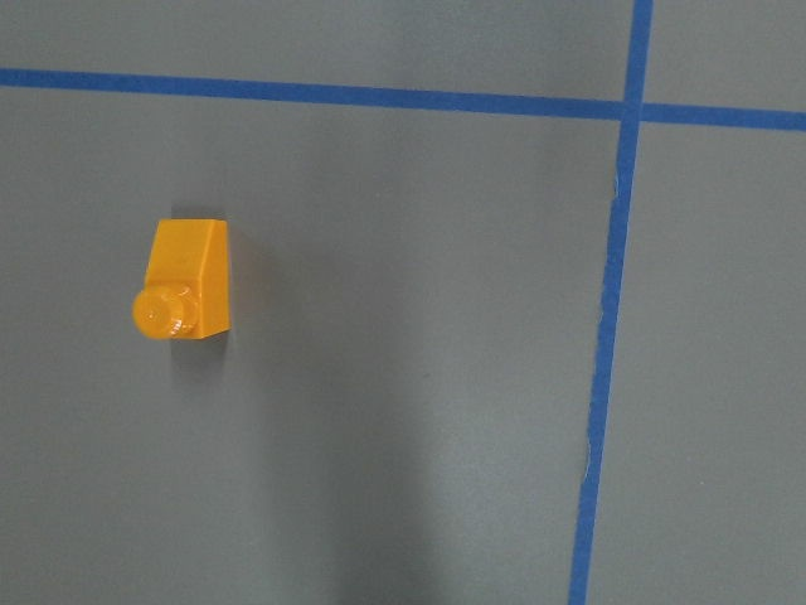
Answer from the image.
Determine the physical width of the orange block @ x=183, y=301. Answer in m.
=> 0.044 m
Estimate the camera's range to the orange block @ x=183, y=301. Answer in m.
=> 0.294 m
